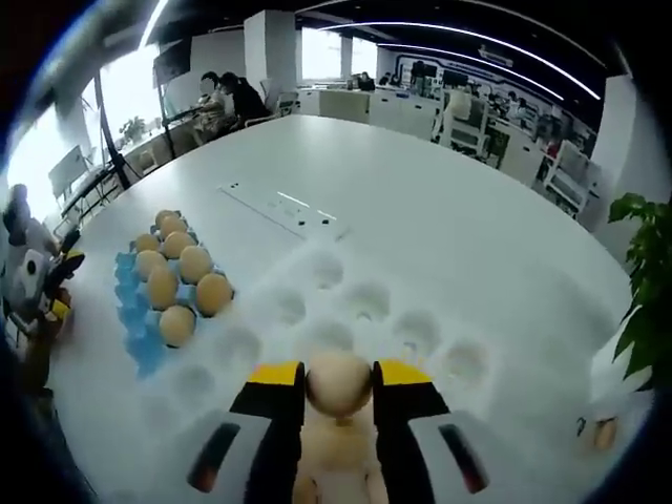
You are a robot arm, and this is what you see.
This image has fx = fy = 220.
What is the direct line distance between the surface at (216,329) and the surface at (440,293)?

22.8 centimetres.

What is the direct line distance between the surface at (387,251) and the surface at (512,186)?

52.8 centimetres.

What is the direct line distance between the surface at (416,113) and the surface at (181,377)?

250.8 centimetres.

Depth of the surface at (216,329) from the viewer?

16.3 centimetres.

